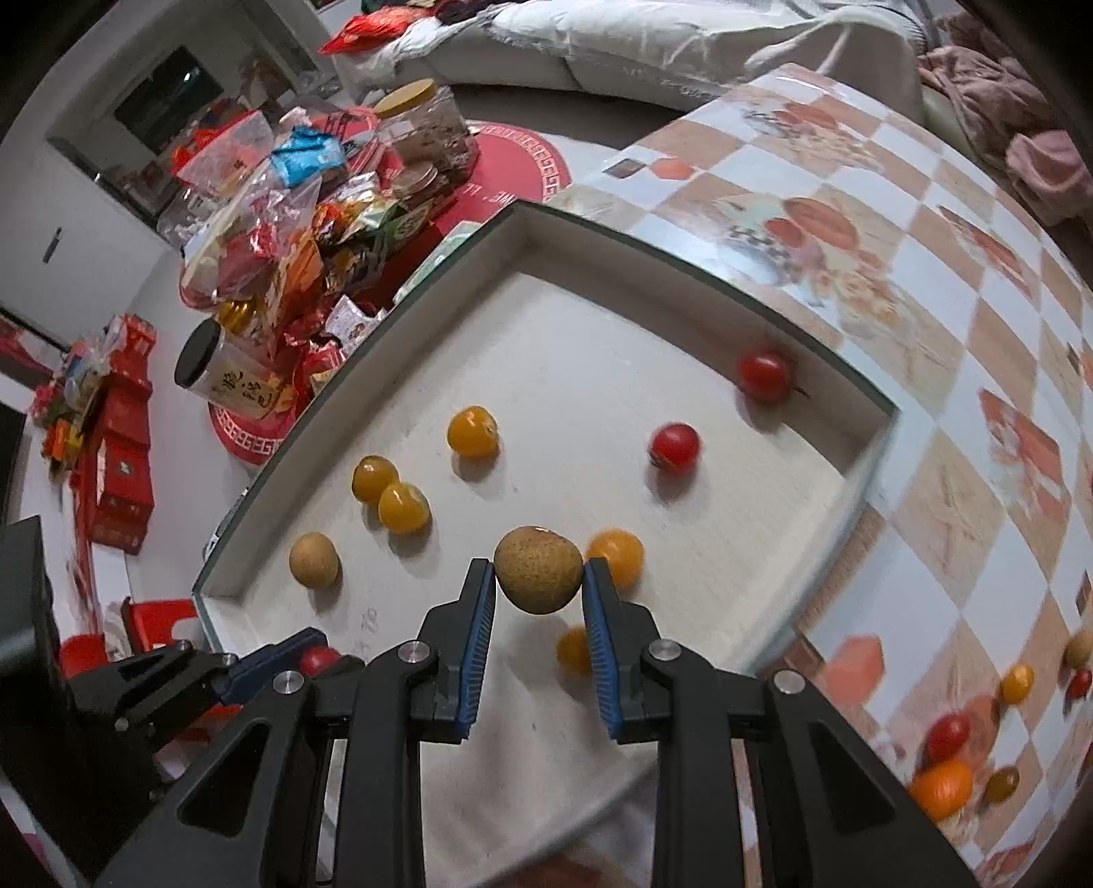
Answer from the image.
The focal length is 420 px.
Query: Is the orange located at <574, 658> or is the brown fruit located at <540, 568> the farther one from the camera?
Result: The orange
Query: Would a 1 centimeter slot accommodate the brown fruit located at <540, 568> widthwise?
Result: No
Query: distance the shallow white tray located at <586, 337> and the orange located at <574, 658>
Roughly is fine.
Result: 14 centimeters
Query: What's the depth of the shallow white tray located at <586, 337> in this frame? Roughly is fine.
Result: 19 centimeters
Query: Tell me how far it is between the brown fruit located at <540, 568> and the red tomato located at <673, 448>. Roughly is fine.
Result: 7 centimeters
